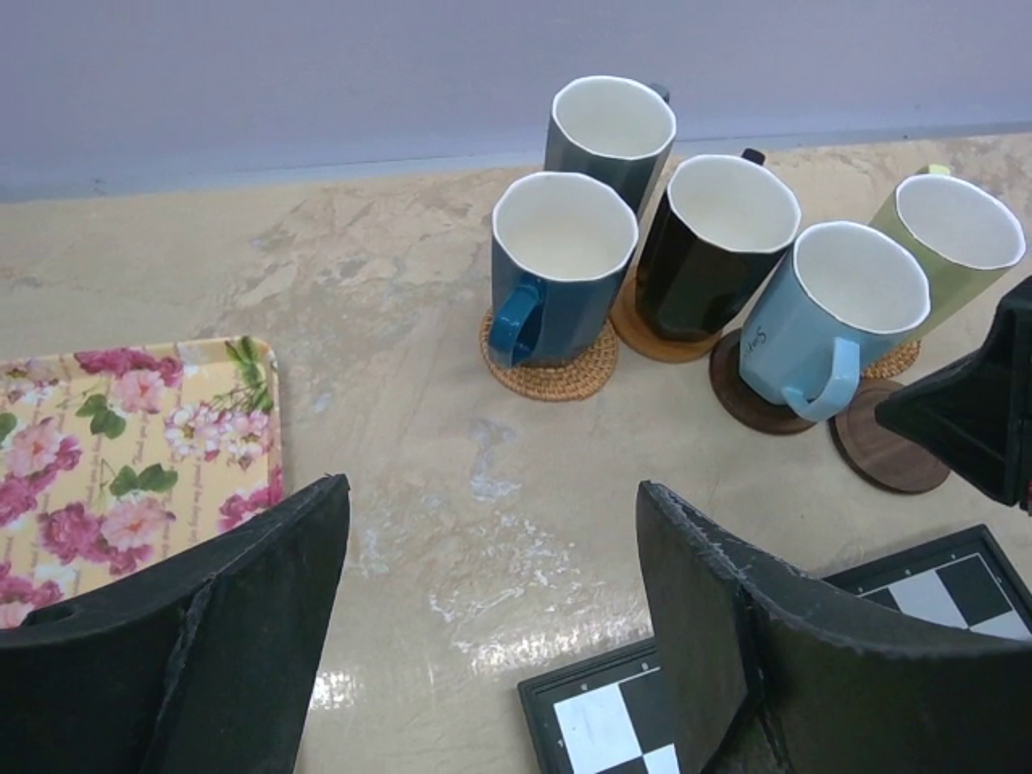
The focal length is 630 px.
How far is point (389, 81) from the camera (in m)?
0.49
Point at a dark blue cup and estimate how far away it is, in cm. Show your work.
Location: (565, 233)
Opposite edges: (561, 361), (566, 173)
Apparent span = √((566 − 561)² + (361 − 173)²) = 188 px
True span ≈ 11.6 cm
Distance = focal length × true span / apparent span = 630 × 11.6 / 188 = 38.9 cm
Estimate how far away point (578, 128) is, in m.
0.41
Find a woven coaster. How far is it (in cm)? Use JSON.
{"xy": [574, 379], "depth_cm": 43.7}
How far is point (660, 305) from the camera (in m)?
0.42
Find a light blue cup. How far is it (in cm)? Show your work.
Location: (847, 297)
Opposite edges: (775, 404), (888, 239)
Apparent span = √((888 − 775)² + (404 − 239)²) = 200 px
True span ≈ 12.1 cm
Distance = focal length × true span / apparent span = 630 × 12.1 / 200 = 38.1 cm
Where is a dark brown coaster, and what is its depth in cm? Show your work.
Location: (776, 420)
Opposite edges: (716, 349), (784, 434)
Apparent span = √((784 − 716)² + (434 − 349)²) = 109 px
True span ≈ 7.7 cm
Distance = focal length × true span / apparent span = 630 × 7.7 / 109 = 44.5 cm
